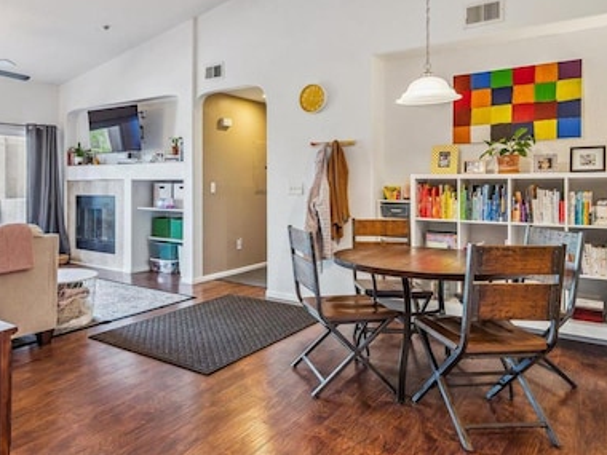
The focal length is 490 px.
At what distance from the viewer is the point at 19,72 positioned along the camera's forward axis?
607 cm

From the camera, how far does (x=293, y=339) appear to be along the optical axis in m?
3.76

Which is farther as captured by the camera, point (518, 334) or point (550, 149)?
point (550, 149)

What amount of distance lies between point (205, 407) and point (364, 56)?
3.38 m

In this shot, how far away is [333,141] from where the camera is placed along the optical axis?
4.67 meters

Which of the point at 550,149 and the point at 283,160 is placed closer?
the point at 550,149

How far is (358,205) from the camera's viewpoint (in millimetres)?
4685

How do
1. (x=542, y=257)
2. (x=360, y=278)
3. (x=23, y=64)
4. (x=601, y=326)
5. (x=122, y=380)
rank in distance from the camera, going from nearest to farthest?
(x=542, y=257) < (x=122, y=380) < (x=601, y=326) < (x=360, y=278) < (x=23, y=64)

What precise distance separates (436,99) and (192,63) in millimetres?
3420

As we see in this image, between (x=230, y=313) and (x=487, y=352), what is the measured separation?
8.19 feet

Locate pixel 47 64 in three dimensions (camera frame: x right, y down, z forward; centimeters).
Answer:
(-342, -218, 601)

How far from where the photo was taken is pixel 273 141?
5060mm

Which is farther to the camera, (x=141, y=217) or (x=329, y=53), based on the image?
(x=141, y=217)

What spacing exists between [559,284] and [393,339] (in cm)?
171

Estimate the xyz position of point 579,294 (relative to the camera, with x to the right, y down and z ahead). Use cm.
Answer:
(207, 51, 416)

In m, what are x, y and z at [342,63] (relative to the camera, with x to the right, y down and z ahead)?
(0.34, -1.55, 4.66)

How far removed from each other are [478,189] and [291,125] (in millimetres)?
1839

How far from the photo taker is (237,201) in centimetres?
635

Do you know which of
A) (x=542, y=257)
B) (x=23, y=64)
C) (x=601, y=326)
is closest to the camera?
(x=542, y=257)

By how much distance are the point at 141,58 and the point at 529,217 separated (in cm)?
469

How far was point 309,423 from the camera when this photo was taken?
2.43 metres

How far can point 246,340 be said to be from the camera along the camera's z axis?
3625mm

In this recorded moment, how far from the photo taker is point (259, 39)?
507 centimetres
